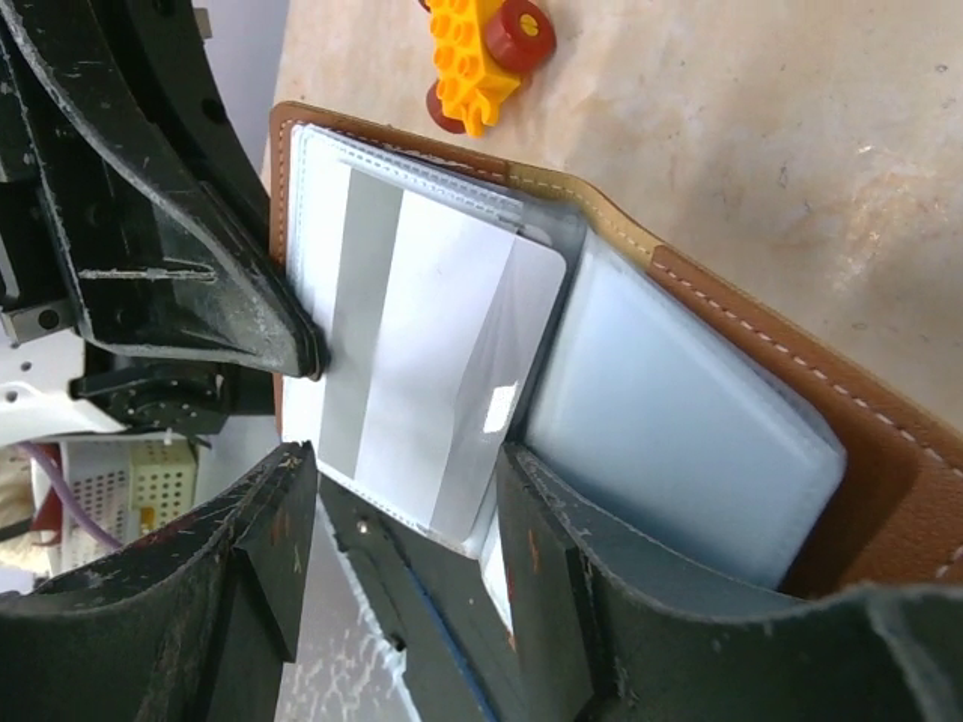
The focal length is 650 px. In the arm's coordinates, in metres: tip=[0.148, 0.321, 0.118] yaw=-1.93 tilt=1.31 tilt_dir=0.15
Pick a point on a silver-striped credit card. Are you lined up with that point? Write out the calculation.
Silver-striped credit card: pixel (428, 361)
Going straight down, the gripper lands at: (443, 455)
Error right in the picture ≈ 0.007 m, after correcting for the viewing angle (in raw pixels, the point is left of the landing spot)
Error up in the picture ≈ 0.022 m
Picture right, in the arm's axes = (cos(yaw), sin(yaw)) = (cos(-1.93), sin(-1.93)) = (-0.352, -0.936)
Picture up, in the arm's axes = (-sin(yaw), cos(yaw)) = (0.936, -0.352)
Move = error right * picture right + error up * picture up = 0.007 * (-0.352, -0.936) + 0.022 * (0.936, -0.352) = (0.018, -0.014) m
New position = tip + move = (0.148, 0.321) + (0.018, -0.014) = (0.166, 0.307) m
Distance to move = sqrt(0.018^2 + (-0.014)^2) = 0.023 m
Lined up (within 0.02 m)? 0.023 >= 0.02, so no
